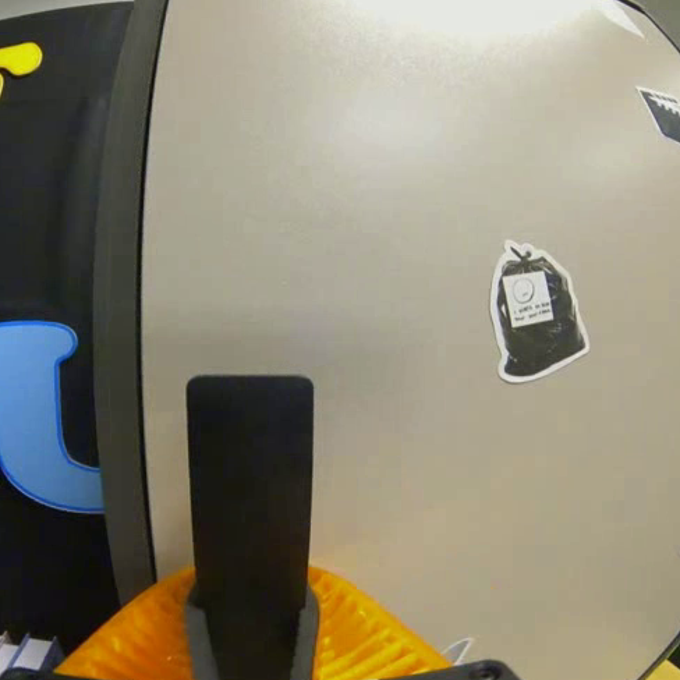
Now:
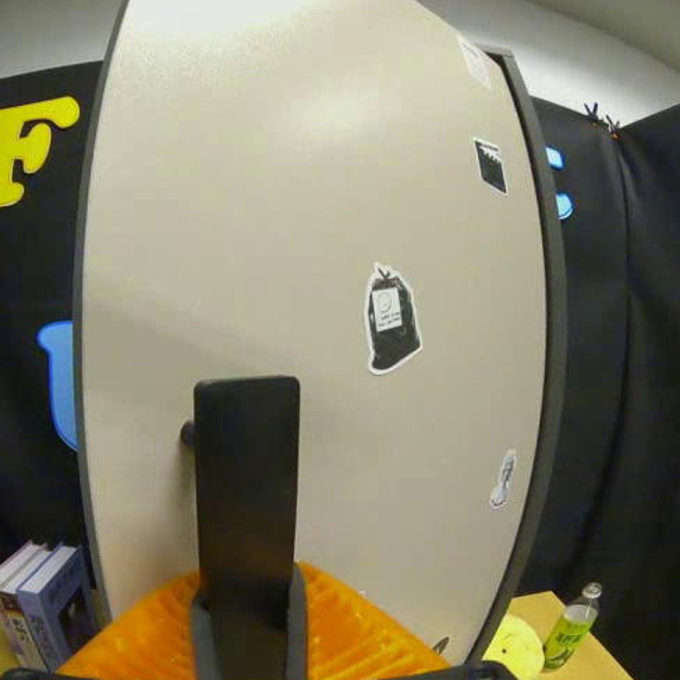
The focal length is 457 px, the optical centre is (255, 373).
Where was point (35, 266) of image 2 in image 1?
out of view
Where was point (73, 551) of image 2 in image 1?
[47, 645]
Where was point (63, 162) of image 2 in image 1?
[17, 115]
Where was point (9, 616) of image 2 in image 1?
out of view
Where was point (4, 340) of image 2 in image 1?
out of view
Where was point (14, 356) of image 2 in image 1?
out of view
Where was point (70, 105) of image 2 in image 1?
[31, 50]
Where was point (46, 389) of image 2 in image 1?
out of view
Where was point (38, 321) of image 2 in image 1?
out of view
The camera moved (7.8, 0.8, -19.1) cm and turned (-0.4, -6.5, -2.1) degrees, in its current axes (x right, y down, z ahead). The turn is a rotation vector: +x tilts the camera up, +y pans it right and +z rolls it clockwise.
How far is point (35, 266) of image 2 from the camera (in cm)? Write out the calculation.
In image 1: out of view, so can't triangulate
Depth by eye ≈ 76.6 cm
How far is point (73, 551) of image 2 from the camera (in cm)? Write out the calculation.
In image 1: (47, 645)
Lens distortion: too large to triangulate
Depth by eye ≈ 51.0 cm
